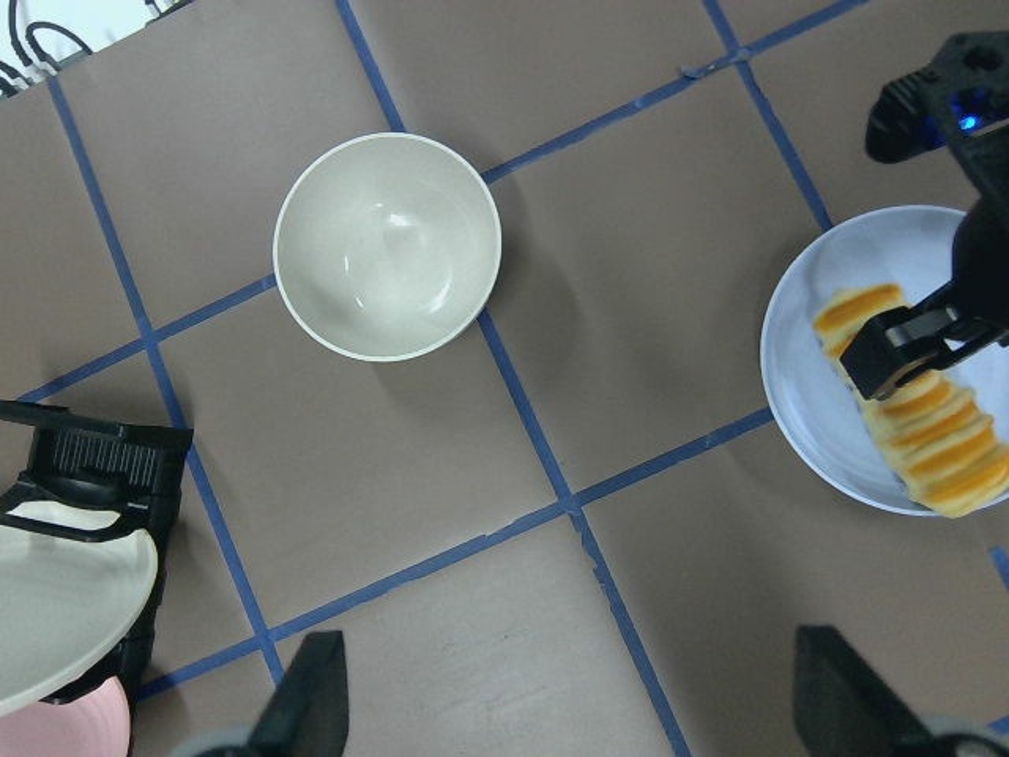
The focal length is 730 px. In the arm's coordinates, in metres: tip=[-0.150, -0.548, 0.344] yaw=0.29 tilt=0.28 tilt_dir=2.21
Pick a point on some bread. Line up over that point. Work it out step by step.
Bread: at (930, 429)
Going straight down, the gripper lands at: (583, 538)
Offset right in the picture ≈ 0.211 m
Offset up in the picture ≈ 0.066 m
Picture right, in the arm's axes = (cos(yaw), sin(yaw)) = (cos(0.29), sin(0.29)) = (0.958, 0.286)
Picture up, in the arm's axes = (-sin(yaw), cos(yaw)) = (-0.286, 0.958)
Move = offset right × picture right + offset up × picture up = 0.211 × (0.958, 0.286) + 0.066 × (-0.286, 0.958) = (0.183, 0.124) m
Target = tip + move = (-0.150, -0.548) + (0.183, 0.124) = (0.033, -0.424) m
Distance to move = √(0.183² + 0.124²) = 0.221 m
Lined up to begin with (within 0.02 m)? 0.221 ≥ 0.02, so no
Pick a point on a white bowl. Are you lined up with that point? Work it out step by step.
White bowl: at (387, 237)
Going straight down, the gripper lands at: (583, 538)
Offset right in the picture ≈ -0.135 m
Offset up in the picture ≈ 0.218 m
Picture right, in the arm's axes = (cos(yaw), sin(yaw)) = (cos(0.29), sin(0.29)) = (0.958, 0.286)
Picture up, in the arm's axes = (-sin(yaw), cos(yaw)) = (-0.286, 0.958)
Move = offset right × picture right + offset up × picture up = -0.135 × (0.958, 0.286) + 0.218 × (-0.286, 0.958) = (-0.192, 0.170) m
Target = tip + move = (-0.150, -0.548) + (-0.192, 0.170) = (-0.342, -0.378) m
Distance to move = √((-0.192)² + 0.170²) = 0.256 m
Lined up (within 0.02 m)? 0.256 ≥ 0.02, so no
